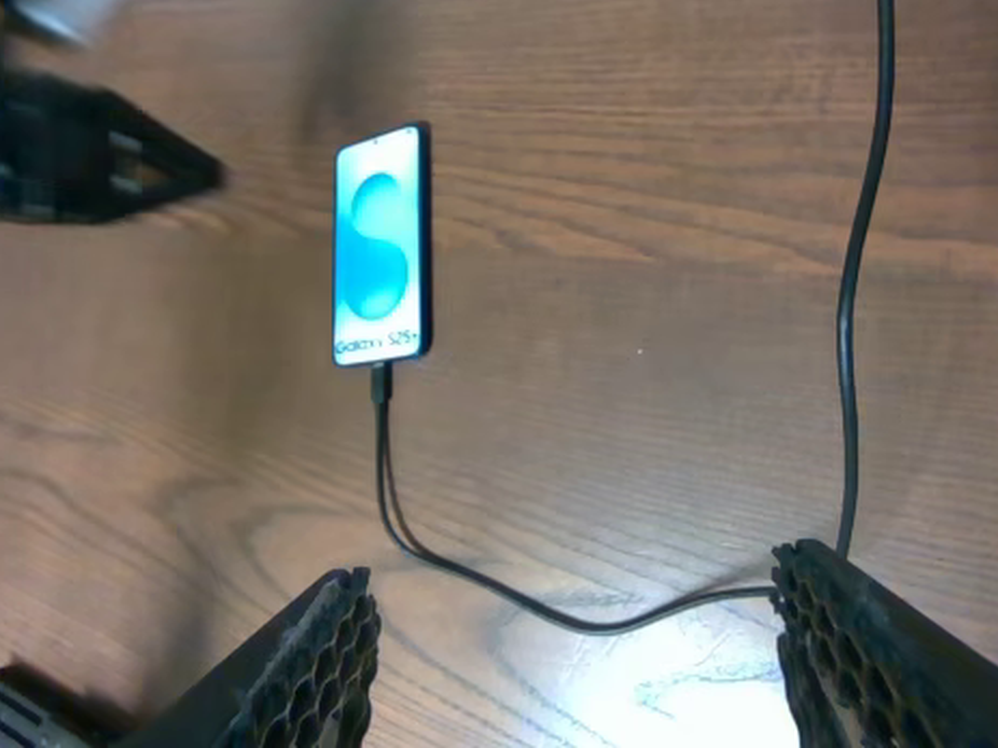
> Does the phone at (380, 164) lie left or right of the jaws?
left
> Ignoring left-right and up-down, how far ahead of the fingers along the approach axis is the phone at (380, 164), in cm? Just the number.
41
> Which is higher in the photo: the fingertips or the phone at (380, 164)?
the phone at (380, 164)
